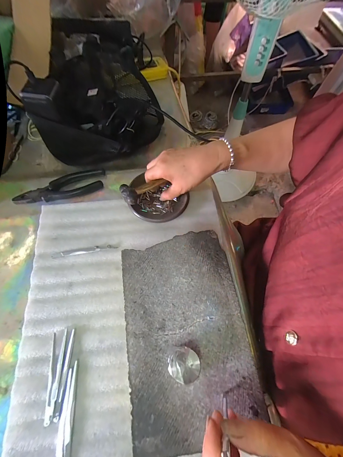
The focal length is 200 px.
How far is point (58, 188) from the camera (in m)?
0.38
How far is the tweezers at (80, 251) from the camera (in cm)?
34.3
